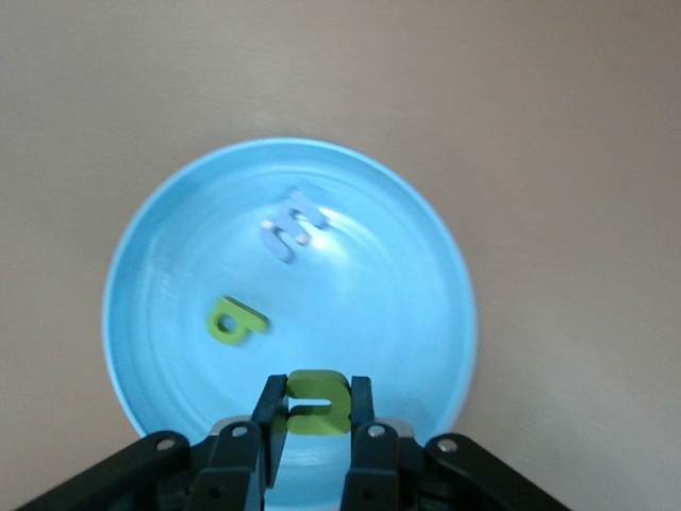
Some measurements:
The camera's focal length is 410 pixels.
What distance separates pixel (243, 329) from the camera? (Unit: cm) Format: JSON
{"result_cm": 23.4}
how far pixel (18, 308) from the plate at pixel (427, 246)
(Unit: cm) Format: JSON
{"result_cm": 25.4}
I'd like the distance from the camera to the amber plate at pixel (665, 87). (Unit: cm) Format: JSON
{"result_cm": null}
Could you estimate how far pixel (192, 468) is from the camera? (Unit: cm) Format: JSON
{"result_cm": 10.8}
